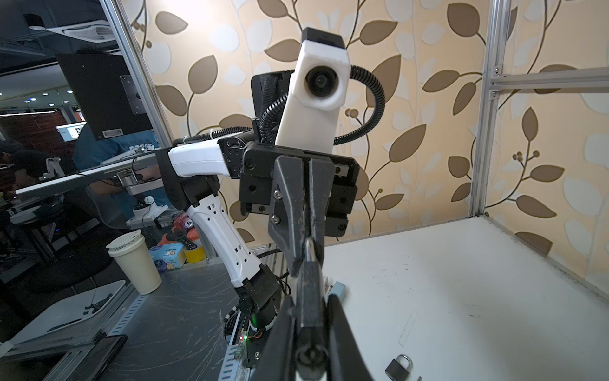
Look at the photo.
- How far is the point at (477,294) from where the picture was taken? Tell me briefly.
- 0.513 m, roughly.
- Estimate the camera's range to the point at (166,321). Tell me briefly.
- About 0.599 m.
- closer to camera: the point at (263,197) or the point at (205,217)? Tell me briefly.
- Pretty sure it's the point at (263,197).
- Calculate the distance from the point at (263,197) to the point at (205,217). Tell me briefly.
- About 0.326 m apart.
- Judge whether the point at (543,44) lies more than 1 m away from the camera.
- no
